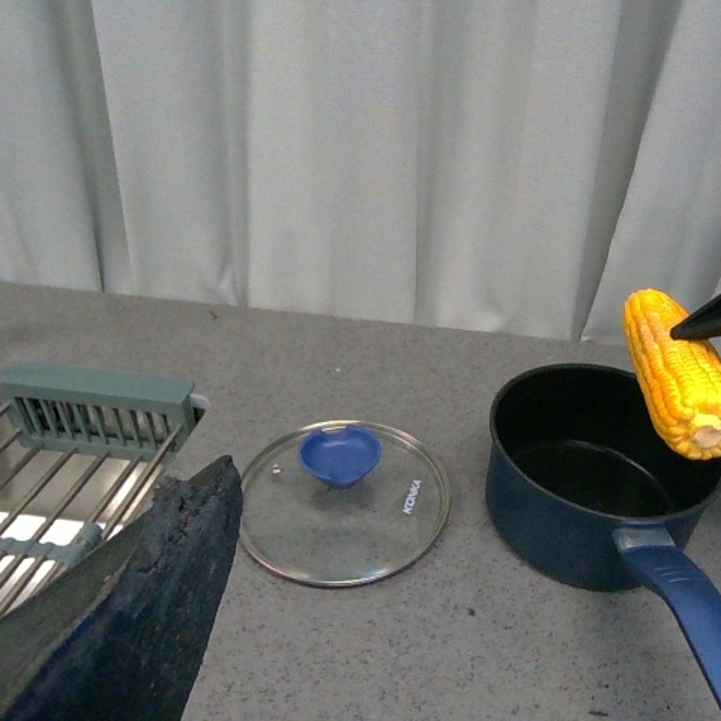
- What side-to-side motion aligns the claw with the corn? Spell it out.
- five inches right
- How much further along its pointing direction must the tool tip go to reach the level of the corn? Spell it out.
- seven inches
